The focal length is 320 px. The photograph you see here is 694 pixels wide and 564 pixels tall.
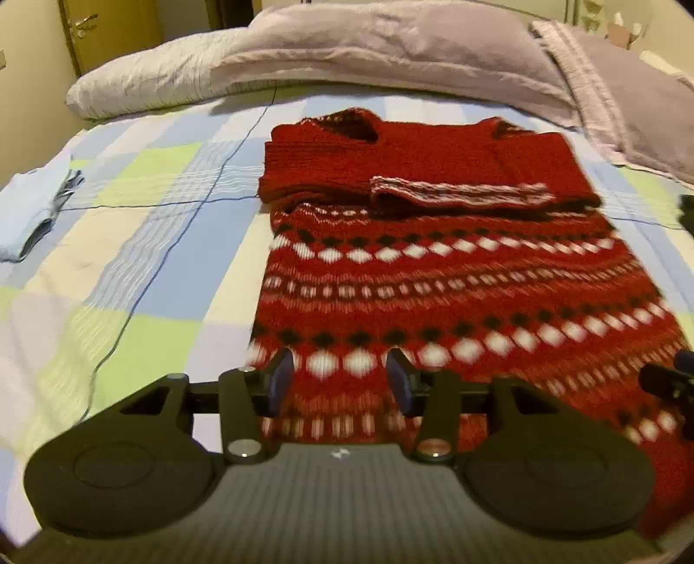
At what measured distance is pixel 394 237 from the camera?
27.8 cm

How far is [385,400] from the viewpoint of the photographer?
0.184m

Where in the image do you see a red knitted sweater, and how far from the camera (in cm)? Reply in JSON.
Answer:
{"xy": [434, 278], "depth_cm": 24.5}

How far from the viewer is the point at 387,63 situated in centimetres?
47.8

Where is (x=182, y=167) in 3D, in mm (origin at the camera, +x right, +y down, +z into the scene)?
(-227, -163, 405)

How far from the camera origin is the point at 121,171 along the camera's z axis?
0.417m

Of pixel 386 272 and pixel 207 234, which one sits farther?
pixel 207 234

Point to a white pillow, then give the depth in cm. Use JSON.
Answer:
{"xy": [143, 87], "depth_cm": 52.6}

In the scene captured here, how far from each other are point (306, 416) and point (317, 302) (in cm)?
8.4

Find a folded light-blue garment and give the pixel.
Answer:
(31, 213)

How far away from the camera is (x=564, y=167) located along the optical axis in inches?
12.75

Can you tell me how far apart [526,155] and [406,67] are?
29.0 cm

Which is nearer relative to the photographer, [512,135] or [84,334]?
[84,334]

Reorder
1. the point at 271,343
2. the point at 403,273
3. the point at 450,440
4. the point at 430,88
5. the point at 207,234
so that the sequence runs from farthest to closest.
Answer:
the point at 430,88, the point at 207,234, the point at 403,273, the point at 271,343, the point at 450,440

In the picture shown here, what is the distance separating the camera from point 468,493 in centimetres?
4.7

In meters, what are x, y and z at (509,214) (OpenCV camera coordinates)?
(0.169, -0.068, 0.297)

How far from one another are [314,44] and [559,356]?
579 millimetres

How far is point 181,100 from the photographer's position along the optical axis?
1.865 ft

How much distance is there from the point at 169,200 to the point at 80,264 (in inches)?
5.42

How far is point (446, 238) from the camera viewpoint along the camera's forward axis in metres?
0.274
